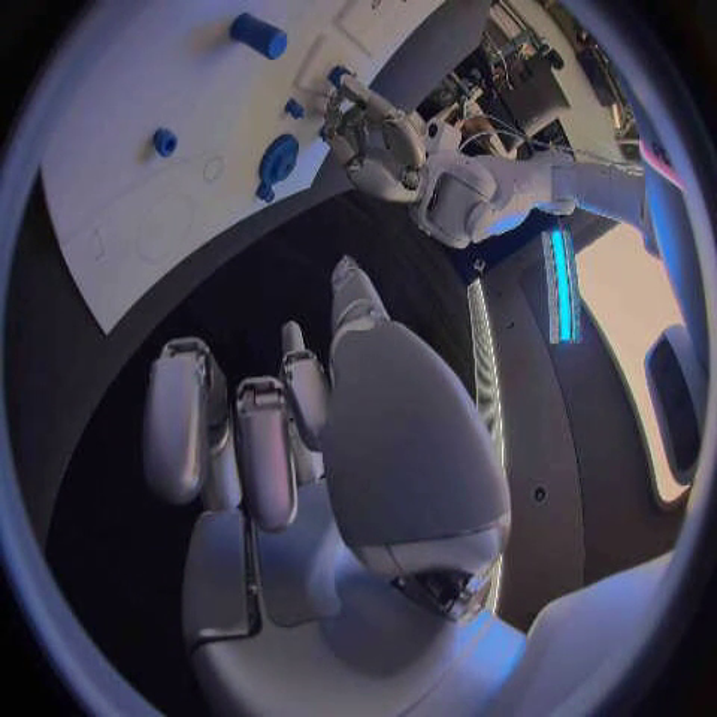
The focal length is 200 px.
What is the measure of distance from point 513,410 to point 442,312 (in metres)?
0.97

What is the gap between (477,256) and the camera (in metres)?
2.47

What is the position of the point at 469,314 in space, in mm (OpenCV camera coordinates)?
(1544, -469, 2389)

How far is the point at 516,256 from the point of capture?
213.9cm

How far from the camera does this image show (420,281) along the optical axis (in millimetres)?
1735

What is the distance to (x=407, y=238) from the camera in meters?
1.86

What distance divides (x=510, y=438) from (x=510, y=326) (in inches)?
40.26

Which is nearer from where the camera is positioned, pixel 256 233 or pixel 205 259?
pixel 205 259

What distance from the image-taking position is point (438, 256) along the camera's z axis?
90.76 inches

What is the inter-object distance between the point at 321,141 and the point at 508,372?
1936mm

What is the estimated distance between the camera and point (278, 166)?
199 millimetres

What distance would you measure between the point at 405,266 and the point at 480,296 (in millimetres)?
1455

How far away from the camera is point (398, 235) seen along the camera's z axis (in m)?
1.76

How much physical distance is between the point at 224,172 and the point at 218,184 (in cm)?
1.2

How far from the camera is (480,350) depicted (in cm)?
189.5

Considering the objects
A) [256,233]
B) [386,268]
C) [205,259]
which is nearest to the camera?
[205,259]

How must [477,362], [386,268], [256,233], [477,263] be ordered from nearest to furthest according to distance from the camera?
1. [256,233]
2. [386,268]
3. [477,362]
4. [477,263]

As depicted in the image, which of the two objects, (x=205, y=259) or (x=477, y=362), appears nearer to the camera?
(x=205, y=259)

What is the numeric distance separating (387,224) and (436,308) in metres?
0.78

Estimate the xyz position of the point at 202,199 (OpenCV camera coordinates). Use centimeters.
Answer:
(-15.1, -12.8, 14.4)

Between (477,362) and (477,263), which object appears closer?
(477,362)

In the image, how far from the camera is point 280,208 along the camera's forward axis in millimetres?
339

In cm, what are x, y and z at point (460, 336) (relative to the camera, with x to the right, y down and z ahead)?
(113.7, -18.4, 195.1)
